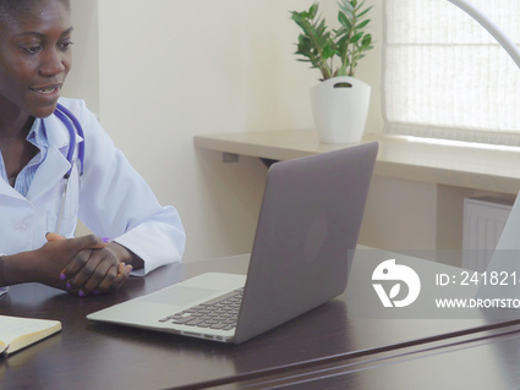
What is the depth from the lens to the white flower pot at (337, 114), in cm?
273.6
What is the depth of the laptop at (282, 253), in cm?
108.3
